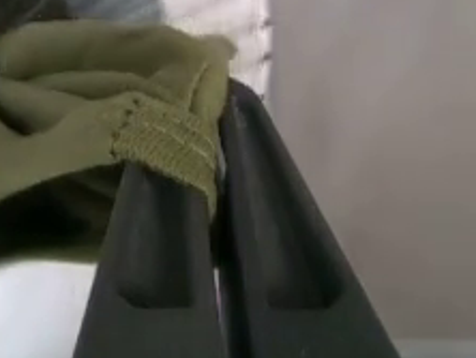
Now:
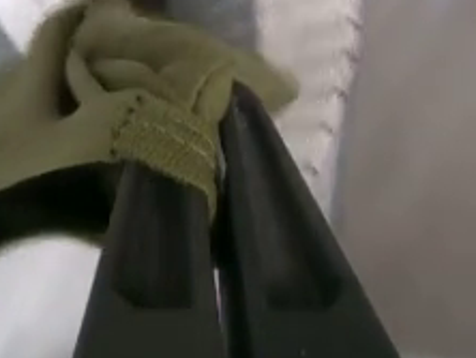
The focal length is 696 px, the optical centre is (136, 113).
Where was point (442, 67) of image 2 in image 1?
[357, 46]
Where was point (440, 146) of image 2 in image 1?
[365, 126]
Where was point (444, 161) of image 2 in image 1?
[371, 141]
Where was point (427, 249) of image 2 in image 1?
[366, 231]
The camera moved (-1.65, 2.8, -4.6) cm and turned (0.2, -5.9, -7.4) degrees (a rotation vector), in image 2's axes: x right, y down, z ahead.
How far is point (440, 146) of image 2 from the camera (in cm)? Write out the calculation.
Same point in image 1: (365, 126)
Lens distortion: small
Corrected for the turn = (365, 126) rotated by (-0.2, 5.9, 7.4) degrees = (443, 164)
Shift in y = 164 − 146 = 18 px
Pixels from centre = 164 − 113 = 51 px
Depth = (focal length × move down − pixels from centre × move ahead) / shift = (696 × 2.8 − 51 × (-4.6)) / 18 = (1948.8 − (-234.6)) / 18 = 2183.4 / 18 = 121.3 cm
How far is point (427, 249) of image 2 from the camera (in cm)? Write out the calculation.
Same point in image 1: (366, 231)
Lens distortion: small
Corrected for the turn = (366, 231) rotated by (-0.2, 5.9, 7.4) degrees = (430, 273)
Shift in y = 273 − 249 = 24 px
Pixels from centre = 273 − 113 = 160 px
Depth = (focal length × move down − pixels from centre × move ahead) / shift = (696 × 2.8 − 160 × (-4.6)) / 24 = (1948.8 − (-736)) / 24 = 2684.8 / 24 = 111.9 cm
